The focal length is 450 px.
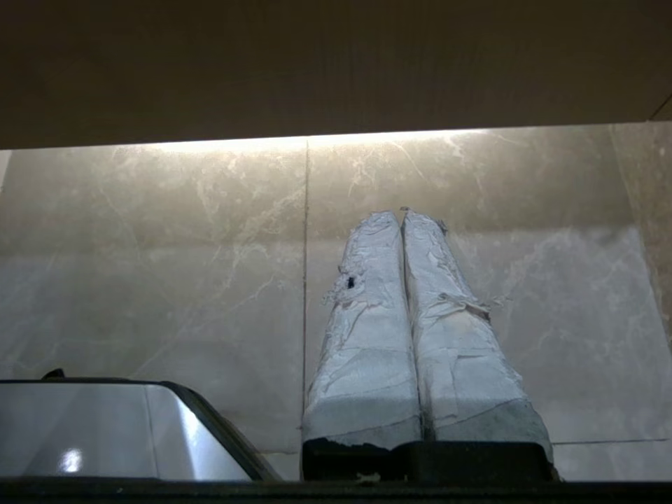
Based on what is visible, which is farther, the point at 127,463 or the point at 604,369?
the point at 604,369

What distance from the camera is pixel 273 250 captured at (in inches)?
31.09

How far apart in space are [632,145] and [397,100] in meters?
0.471

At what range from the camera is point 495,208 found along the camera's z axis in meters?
0.774

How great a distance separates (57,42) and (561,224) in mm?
743

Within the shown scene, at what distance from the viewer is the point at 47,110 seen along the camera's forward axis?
1.887ft

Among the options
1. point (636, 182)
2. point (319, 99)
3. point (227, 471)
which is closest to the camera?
point (227, 471)

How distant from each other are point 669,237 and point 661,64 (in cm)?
29.2

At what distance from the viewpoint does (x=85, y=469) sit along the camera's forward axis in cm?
44.5

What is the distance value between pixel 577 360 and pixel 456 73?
1.518ft

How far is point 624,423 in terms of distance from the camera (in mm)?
627

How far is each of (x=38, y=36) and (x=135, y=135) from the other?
17.2 centimetres

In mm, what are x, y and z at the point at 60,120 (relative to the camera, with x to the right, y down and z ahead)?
(-351, -168, 592)

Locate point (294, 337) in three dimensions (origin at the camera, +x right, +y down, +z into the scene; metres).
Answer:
(-0.066, 0.137, 0.729)

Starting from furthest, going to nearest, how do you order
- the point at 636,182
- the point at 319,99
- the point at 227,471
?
the point at 636,182
the point at 319,99
the point at 227,471

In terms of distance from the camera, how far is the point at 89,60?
49.6 centimetres

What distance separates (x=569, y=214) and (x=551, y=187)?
0.060 meters

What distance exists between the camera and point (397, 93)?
21.14 inches

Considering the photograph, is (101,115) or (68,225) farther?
(68,225)

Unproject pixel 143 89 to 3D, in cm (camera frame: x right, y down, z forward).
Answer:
(-22.4, -19.0, 53.7)

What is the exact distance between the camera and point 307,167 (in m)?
0.846

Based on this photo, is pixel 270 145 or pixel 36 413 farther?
pixel 270 145

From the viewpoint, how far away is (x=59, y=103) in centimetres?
56.1
